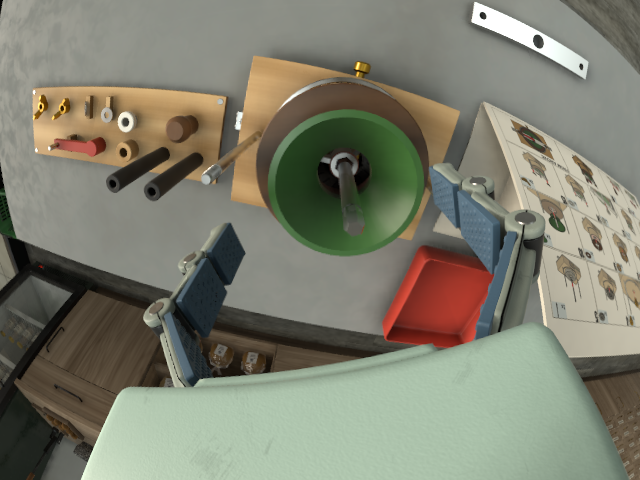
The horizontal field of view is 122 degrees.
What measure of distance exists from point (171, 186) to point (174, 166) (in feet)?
0.10

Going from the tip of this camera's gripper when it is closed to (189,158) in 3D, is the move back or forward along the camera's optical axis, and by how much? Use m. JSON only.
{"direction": "forward", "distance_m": 0.158}

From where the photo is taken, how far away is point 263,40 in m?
0.29

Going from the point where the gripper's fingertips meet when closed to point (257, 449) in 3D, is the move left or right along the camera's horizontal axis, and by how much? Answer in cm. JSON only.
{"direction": "left", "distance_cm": 1.6}

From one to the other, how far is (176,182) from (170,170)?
15mm

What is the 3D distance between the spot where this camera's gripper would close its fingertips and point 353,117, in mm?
68

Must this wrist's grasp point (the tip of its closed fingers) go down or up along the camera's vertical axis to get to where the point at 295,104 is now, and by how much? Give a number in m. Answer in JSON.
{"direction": "up", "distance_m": 0.089}

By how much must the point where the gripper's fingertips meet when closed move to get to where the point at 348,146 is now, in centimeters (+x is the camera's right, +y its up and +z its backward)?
(1.5, 5.9, -5.3)

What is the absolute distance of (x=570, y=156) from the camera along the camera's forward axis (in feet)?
1.02

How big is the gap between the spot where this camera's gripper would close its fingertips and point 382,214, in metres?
0.07

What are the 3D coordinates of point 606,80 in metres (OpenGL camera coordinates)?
(0.444, 0.247, -0.265)

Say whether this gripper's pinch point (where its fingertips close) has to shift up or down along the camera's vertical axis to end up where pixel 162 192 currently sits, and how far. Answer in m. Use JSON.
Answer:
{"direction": "up", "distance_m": 0.033}

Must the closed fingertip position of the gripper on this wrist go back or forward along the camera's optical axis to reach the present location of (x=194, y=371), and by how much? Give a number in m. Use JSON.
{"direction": "back", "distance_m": 0.089}

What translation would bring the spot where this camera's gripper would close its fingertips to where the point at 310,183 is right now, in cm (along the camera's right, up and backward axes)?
(-1.4, 3.1, -6.3)

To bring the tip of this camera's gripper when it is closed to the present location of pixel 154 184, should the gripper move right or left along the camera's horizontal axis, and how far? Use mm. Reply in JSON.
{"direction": "left", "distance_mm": 164}

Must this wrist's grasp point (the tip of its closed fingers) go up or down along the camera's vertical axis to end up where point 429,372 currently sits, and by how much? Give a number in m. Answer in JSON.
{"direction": "down", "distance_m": 0.033}

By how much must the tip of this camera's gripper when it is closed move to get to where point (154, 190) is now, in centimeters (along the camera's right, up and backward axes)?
(-17.3, 3.7, -9.9)

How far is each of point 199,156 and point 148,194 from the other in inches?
4.28

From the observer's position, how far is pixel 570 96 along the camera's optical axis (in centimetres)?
29.2

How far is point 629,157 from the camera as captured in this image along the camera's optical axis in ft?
1.05
